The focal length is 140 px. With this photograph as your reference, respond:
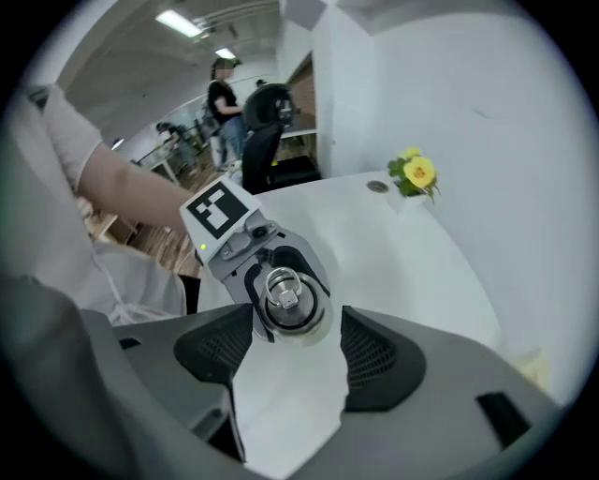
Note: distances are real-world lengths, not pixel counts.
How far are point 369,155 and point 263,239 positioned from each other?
2.631 ft

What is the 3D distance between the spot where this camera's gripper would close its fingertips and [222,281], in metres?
0.10

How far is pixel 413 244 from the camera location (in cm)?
26.4

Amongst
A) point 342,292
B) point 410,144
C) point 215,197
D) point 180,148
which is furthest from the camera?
point 180,148

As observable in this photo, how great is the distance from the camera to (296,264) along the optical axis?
0.676 ft

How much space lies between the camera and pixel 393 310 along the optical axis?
20.2 cm

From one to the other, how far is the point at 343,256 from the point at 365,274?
0.05 metres

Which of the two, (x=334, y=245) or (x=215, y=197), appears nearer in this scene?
(x=215, y=197)

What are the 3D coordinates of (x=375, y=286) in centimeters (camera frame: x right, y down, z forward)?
(13.6, 8.7, 23.1)

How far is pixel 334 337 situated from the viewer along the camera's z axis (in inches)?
7.63

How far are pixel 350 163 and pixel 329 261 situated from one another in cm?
75.6

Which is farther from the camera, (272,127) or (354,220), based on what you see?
(272,127)

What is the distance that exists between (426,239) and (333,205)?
0.24 meters

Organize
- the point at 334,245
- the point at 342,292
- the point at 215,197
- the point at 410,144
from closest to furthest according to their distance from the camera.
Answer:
the point at 215,197 < the point at 342,292 < the point at 334,245 < the point at 410,144

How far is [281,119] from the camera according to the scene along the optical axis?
0.45 m

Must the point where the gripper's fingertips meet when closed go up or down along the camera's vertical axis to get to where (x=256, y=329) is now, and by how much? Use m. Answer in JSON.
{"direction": "down", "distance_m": 0.049}

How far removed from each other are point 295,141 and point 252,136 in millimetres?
3153

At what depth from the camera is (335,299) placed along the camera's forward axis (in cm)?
22.9

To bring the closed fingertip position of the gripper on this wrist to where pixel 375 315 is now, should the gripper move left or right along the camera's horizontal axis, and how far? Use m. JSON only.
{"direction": "right", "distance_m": 0.048}

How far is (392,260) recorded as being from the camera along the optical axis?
0.25 meters

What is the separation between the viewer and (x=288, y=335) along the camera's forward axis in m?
0.10

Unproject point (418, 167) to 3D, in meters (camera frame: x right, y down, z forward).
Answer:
(0.216, -0.129, 0.197)

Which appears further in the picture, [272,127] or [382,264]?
[272,127]

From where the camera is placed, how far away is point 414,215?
30.8 centimetres

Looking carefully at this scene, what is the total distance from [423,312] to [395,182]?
0.927 feet

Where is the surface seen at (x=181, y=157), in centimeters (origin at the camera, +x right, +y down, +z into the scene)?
(-305.1, -205.1, 267.9)

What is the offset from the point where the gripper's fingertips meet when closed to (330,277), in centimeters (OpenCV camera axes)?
(6.3, 2.1, 14.6)
